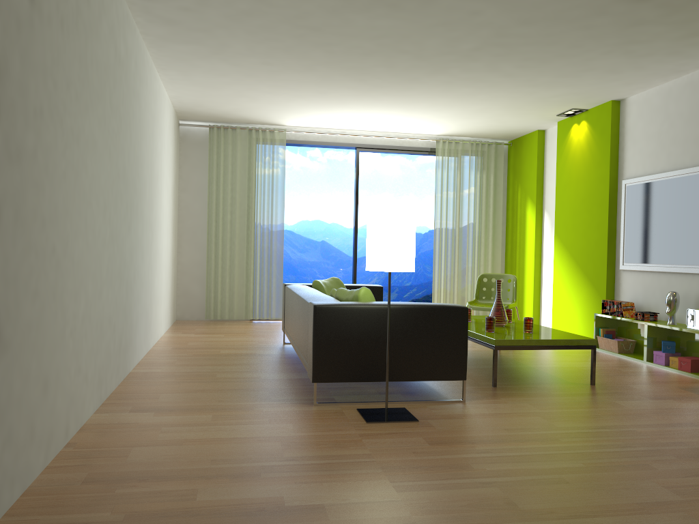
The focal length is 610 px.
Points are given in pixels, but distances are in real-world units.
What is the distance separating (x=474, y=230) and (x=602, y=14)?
466cm

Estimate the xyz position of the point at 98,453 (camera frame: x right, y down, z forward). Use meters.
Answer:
(-1.15, 0.88, 2.78)

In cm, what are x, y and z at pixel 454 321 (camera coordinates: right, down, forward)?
(67, 38, 387)

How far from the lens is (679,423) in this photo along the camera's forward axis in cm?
352

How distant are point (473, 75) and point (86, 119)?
3.70 metres

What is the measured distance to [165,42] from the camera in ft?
16.3

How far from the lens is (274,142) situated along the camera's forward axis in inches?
319

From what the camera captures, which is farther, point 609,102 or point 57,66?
point 609,102

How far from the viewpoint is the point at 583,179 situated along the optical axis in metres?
6.90

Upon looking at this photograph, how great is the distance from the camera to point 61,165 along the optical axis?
108 inches

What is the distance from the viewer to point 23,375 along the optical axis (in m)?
2.29

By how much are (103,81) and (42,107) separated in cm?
117

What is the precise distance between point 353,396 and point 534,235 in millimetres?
4875

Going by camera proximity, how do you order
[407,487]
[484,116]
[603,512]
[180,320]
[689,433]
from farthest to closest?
1. [180,320]
2. [484,116]
3. [689,433]
4. [407,487]
5. [603,512]

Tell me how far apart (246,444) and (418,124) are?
5.75 m

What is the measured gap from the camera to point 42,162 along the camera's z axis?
2465 mm

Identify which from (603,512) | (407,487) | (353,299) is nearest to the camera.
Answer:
(603,512)

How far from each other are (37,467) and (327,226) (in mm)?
12334

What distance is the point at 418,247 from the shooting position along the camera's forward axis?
14681mm

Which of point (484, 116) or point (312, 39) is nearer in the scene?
point (312, 39)

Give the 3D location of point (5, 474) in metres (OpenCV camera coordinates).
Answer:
(-1.21, 0.75, 2.13)

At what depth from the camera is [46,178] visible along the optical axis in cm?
251

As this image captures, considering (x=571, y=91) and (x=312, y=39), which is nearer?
(x=312, y=39)
